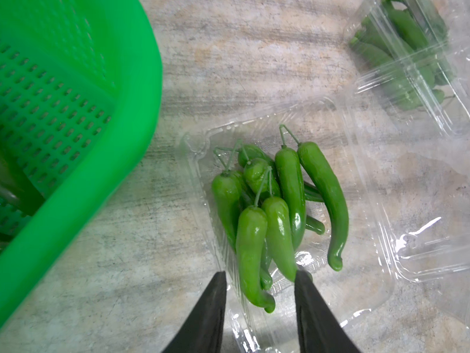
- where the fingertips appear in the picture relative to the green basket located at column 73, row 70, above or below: Below
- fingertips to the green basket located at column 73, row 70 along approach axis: 4.2 in
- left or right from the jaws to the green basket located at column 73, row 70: Left
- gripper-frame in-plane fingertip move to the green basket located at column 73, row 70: Left 5.7 in, up 3.3 in
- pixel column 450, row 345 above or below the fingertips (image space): Below
